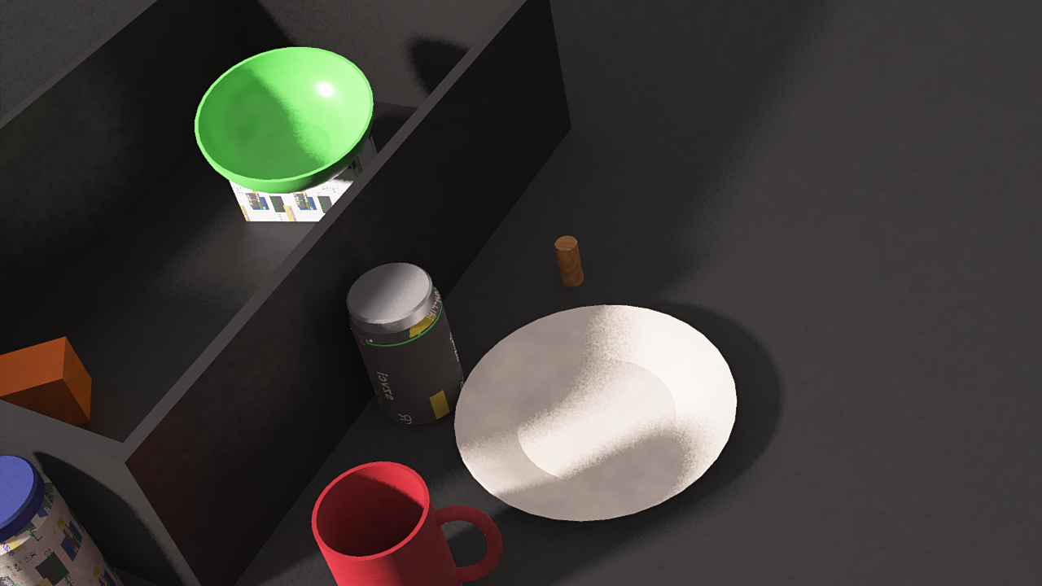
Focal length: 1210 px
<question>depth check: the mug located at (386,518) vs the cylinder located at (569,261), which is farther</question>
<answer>cylinder</answer>
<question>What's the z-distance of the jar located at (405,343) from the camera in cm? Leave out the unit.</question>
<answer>90.1</answer>
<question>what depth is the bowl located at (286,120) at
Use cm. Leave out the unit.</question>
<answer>114.5</answer>
